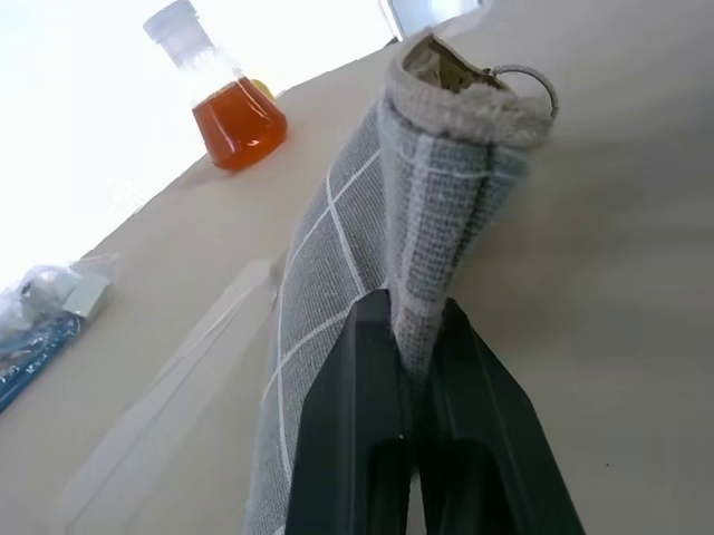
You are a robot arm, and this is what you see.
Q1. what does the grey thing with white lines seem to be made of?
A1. it looks like woven cloth.

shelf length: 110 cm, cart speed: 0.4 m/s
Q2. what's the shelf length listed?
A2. 110 cm

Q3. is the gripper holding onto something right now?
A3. yes, it's pinching a piece of grey checked fabric.

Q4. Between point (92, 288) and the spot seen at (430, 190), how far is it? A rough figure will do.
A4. Approximately 16in.

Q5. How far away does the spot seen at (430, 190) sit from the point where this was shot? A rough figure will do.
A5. About 2in from the camera.

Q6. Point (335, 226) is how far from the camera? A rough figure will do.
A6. That's 5in.

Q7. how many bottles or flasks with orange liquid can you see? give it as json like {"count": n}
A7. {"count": 1}

